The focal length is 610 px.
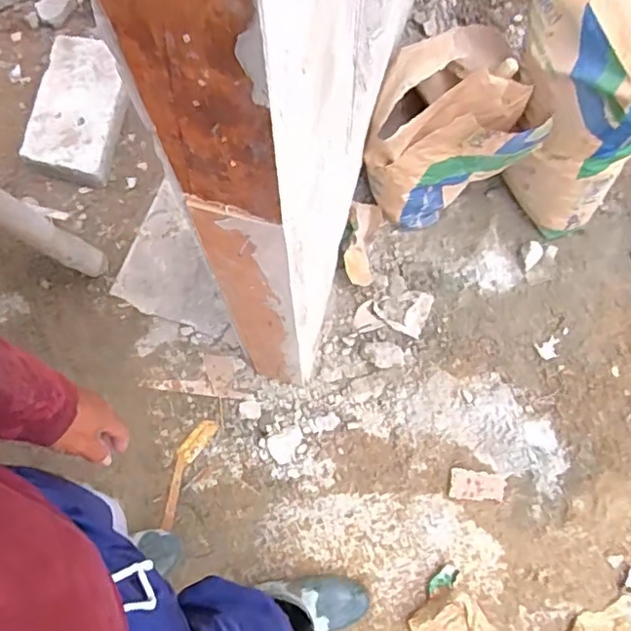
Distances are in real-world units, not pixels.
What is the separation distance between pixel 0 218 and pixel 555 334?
1198mm

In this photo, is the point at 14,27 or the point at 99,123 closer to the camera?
the point at 99,123

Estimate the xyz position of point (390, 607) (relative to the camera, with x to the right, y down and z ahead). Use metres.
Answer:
(0.152, 0.595, 1.212)

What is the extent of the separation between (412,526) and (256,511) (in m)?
0.33

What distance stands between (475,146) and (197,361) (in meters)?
0.74

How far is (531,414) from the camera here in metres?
1.34

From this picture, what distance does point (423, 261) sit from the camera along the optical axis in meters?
1.47

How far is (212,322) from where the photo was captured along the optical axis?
1379 millimetres

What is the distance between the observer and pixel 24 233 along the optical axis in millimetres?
1178

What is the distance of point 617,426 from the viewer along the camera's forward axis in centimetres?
135.8

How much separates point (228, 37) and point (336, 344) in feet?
3.36

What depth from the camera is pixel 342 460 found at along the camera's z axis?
4.255ft

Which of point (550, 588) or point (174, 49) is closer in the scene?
point (174, 49)

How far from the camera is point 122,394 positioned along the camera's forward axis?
1344 millimetres

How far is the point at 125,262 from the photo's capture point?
144.6 centimetres

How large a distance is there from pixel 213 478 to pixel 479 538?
1.891 ft

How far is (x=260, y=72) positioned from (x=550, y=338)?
1179 millimetres

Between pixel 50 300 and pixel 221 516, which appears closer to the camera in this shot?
pixel 221 516

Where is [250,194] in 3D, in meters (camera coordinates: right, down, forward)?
(-0.063, -0.114, 0.583)

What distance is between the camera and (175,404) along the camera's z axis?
1343 mm

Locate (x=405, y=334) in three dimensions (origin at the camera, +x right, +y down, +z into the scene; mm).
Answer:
(204, 45, 1407)

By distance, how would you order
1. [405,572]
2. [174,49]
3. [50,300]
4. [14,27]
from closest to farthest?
[174,49]
[405,572]
[50,300]
[14,27]

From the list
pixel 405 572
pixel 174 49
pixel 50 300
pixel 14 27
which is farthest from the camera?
pixel 14 27
